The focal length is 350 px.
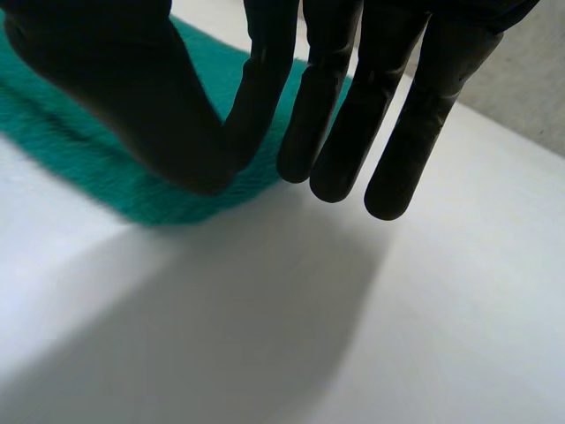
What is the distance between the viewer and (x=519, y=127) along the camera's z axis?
566 millimetres

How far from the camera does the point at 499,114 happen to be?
572 mm

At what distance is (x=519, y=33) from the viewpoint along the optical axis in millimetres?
519

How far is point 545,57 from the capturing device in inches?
20.30

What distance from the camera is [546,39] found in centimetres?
50.7

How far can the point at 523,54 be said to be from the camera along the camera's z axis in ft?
1.726
